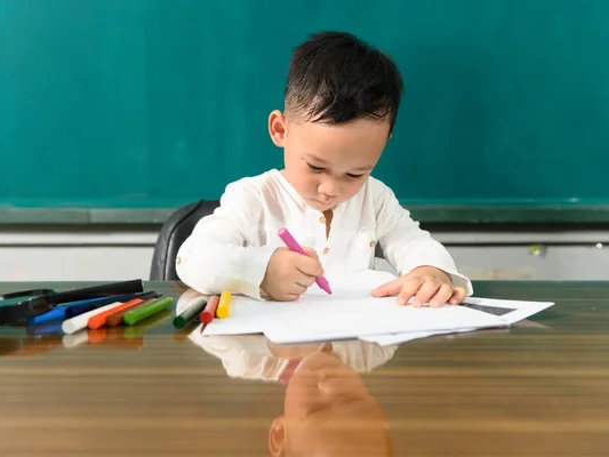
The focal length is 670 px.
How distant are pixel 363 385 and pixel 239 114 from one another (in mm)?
1229

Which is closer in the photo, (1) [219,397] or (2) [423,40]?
(1) [219,397]

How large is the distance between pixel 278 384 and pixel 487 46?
1.34 meters

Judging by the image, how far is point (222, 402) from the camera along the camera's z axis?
1.47ft

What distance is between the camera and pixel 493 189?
1658 millimetres

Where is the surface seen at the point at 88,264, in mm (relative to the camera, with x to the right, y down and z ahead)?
(-523, 87, 1612)

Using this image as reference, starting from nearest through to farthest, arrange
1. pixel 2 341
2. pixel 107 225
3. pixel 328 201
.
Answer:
1. pixel 2 341
2. pixel 328 201
3. pixel 107 225

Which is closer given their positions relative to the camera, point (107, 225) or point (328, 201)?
point (328, 201)

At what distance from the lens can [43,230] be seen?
1595 mm

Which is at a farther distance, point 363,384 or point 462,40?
point 462,40

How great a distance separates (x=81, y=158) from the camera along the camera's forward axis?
163 centimetres

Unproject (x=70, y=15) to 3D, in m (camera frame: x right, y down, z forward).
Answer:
(-0.56, -0.51, 1.60)

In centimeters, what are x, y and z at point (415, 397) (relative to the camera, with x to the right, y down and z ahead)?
(8, 12, 46)

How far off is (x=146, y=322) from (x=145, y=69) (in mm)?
1041

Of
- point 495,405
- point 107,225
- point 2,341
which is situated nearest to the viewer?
point 495,405

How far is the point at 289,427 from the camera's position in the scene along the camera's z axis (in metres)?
0.40

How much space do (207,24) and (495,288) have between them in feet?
3.25

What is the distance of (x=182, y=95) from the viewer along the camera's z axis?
1.63 m

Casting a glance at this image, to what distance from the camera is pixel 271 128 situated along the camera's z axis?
112cm

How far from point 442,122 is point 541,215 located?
0.32 metres

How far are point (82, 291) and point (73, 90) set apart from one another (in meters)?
0.95

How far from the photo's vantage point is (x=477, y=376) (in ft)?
1.70

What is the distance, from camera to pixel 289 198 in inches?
46.3
